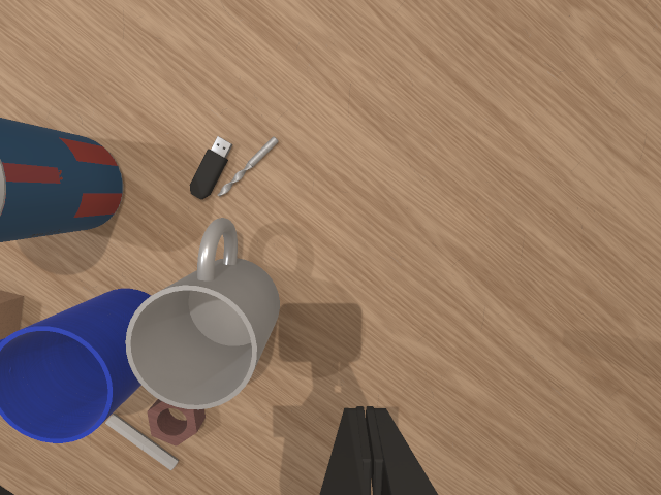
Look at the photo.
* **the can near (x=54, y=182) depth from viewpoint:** 21 centimeters.
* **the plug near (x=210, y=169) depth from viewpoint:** 27 centimeters.
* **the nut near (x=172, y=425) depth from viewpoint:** 31 centimeters.
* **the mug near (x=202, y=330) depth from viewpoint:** 30 centimeters.
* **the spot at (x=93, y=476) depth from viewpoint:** 32 centimeters.
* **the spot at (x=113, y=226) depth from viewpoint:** 29 centimeters.
